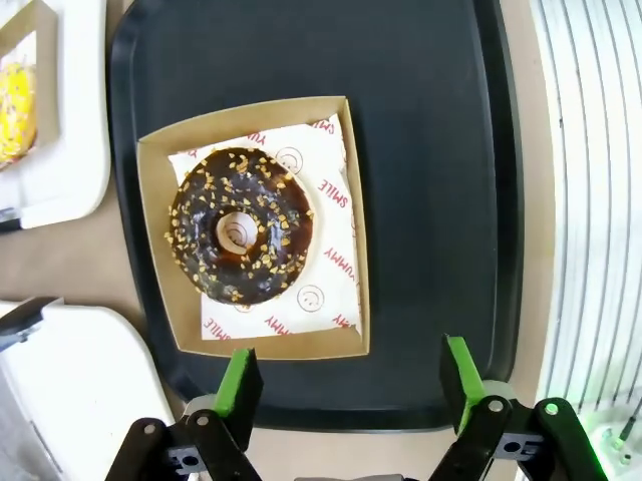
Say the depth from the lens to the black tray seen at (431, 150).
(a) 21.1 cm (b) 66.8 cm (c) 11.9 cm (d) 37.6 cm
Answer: a
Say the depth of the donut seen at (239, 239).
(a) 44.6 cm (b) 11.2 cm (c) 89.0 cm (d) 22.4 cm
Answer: d
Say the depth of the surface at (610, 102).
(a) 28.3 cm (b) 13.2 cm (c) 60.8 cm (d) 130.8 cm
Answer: a
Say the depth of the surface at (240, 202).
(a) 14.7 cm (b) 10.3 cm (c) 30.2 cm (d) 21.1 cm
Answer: d
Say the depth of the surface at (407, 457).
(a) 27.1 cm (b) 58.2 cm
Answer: a
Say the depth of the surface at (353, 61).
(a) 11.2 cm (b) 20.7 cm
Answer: b
